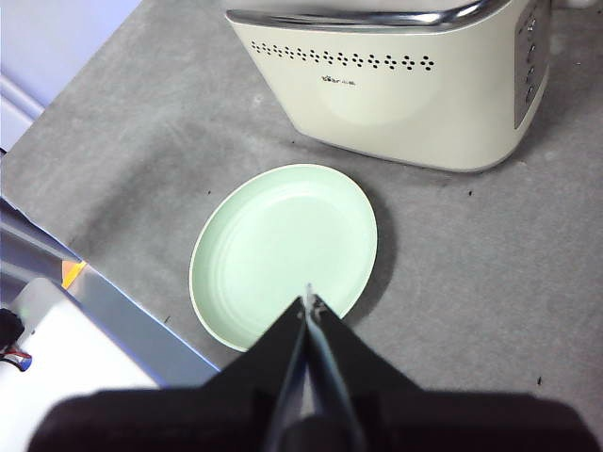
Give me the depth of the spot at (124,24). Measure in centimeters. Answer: Approx. 81.2 cm.
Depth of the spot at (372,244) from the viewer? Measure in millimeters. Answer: Approx. 372 mm.
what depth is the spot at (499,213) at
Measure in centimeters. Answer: Approx. 36.6 cm.
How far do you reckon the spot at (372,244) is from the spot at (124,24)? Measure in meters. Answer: Approx. 0.719 m.
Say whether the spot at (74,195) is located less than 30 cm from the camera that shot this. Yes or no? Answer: No.
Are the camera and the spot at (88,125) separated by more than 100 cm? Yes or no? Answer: No.
